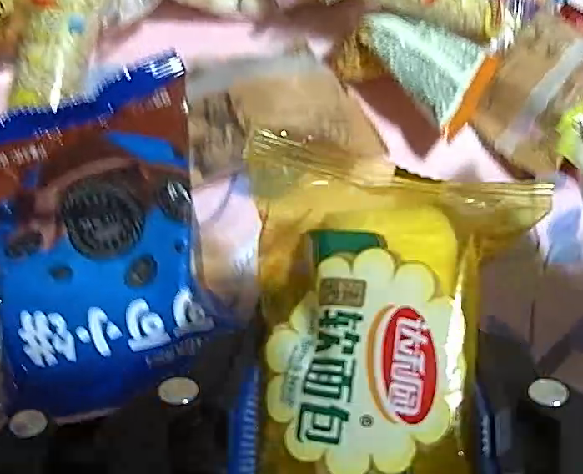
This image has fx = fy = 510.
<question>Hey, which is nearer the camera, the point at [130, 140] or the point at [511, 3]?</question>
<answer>The point at [130, 140].</answer>
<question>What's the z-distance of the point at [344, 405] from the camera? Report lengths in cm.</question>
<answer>8.0 cm.</answer>
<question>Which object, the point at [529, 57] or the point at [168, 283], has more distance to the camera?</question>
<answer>The point at [529, 57].</answer>
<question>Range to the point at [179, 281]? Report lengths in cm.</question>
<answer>15.3 cm.</answer>
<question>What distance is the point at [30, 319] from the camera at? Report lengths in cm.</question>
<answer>14.5 cm.</answer>
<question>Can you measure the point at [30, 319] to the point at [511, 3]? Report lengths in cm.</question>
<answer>27.5 cm.</answer>
